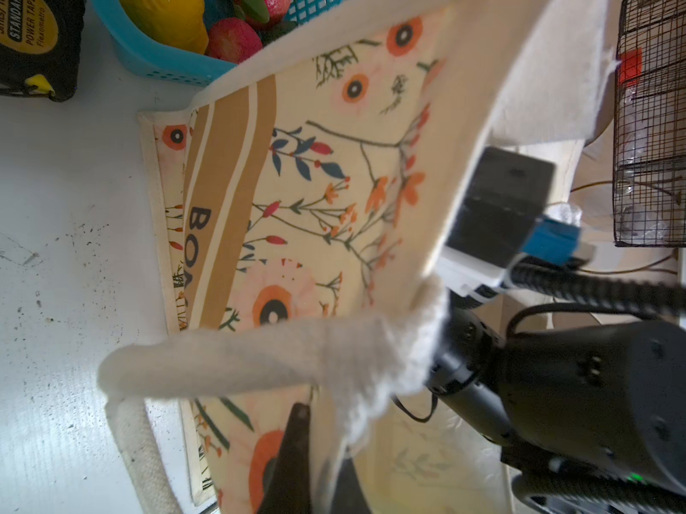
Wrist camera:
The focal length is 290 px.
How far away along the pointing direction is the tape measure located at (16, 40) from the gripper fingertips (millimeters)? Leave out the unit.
156
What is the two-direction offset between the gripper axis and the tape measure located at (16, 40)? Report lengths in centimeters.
18.1 to the left; 12.0 up
